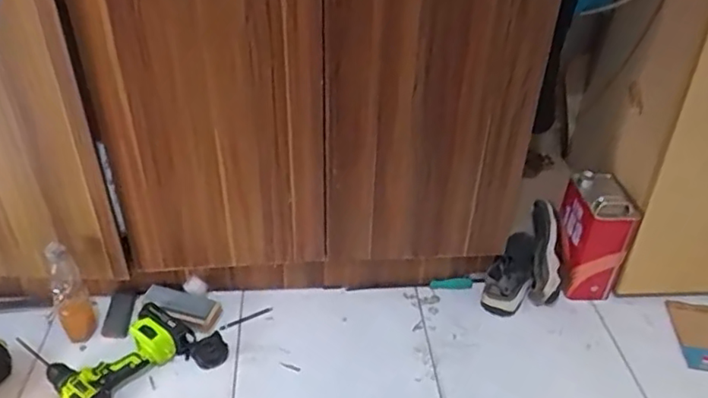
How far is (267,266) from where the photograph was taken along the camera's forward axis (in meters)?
1.267

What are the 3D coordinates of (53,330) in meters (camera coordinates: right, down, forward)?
(-0.598, 0.263, 1.185)

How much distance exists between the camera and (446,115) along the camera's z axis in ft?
3.570

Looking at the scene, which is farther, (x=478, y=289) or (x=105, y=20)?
(x=478, y=289)

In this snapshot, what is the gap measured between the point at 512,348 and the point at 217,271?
25.28 inches

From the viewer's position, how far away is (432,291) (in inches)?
52.60

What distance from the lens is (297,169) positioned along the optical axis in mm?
1138

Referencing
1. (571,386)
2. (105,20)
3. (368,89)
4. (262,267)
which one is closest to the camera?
(105,20)

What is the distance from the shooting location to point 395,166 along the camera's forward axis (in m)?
1.136

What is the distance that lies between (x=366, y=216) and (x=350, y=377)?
32.1 centimetres

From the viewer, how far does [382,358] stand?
47.17 inches

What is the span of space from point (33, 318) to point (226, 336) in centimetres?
38.7

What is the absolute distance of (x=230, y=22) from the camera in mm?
940

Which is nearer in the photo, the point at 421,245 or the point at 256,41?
the point at 256,41

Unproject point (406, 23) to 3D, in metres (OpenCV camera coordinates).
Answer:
(0.085, -0.282, 0.959)

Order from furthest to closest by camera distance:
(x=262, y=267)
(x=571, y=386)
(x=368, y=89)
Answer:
1. (x=262, y=267)
2. (x=571, y=386)
3. (x=368, y=89)

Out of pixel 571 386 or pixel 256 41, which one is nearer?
pixel 256 41

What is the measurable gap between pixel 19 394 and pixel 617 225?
1221 mm

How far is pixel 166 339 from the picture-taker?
3.741ft

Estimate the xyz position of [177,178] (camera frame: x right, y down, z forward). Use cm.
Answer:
(-33.1, -3.9, 111.6)

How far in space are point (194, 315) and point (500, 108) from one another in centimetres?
73.2

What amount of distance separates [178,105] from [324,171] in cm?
29.4

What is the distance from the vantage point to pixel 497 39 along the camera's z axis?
97.8 cm
